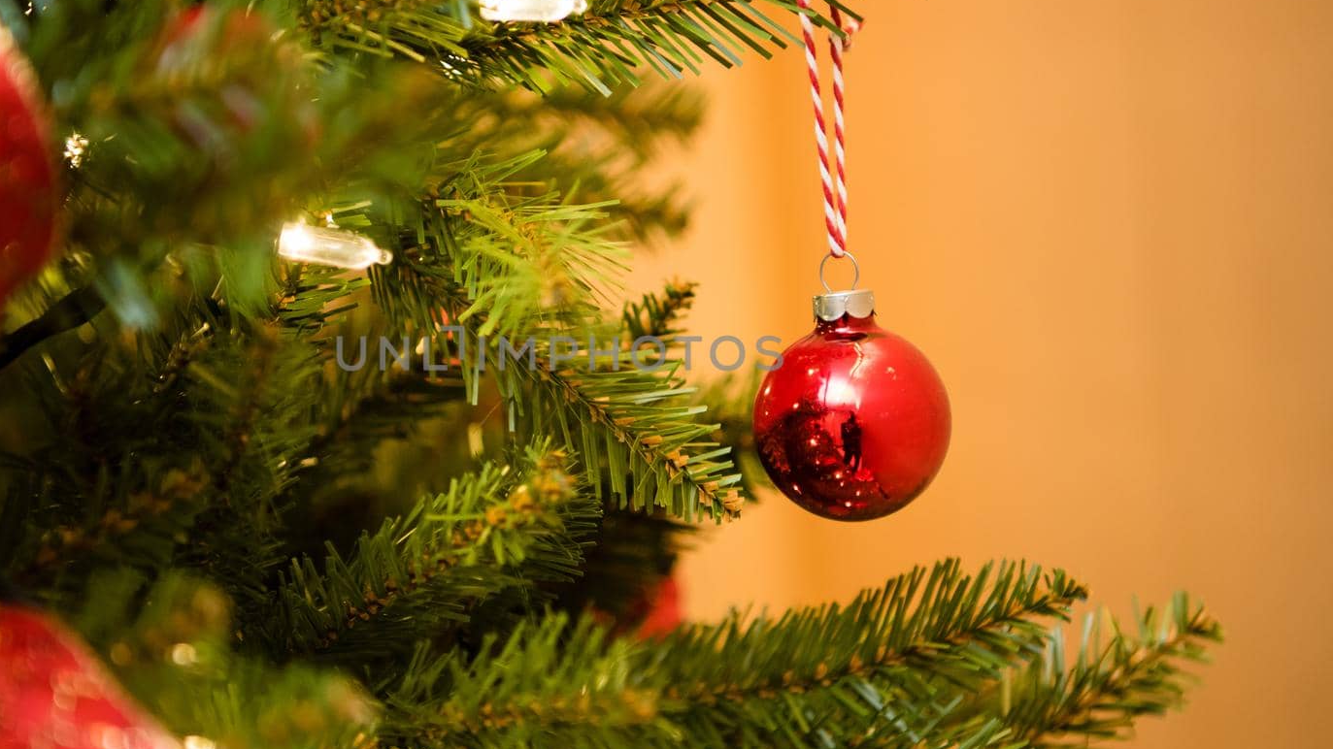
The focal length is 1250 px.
> How long is the illuminated bulb at [330, 246] in reality, in cm? A rough figure will do. Answer in JSON.
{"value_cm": 2}
> Give me the range from the camera to the green pine branch at [434, 563]. Use cm. A rough figure will do. Answer in JSON.
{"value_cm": 23}
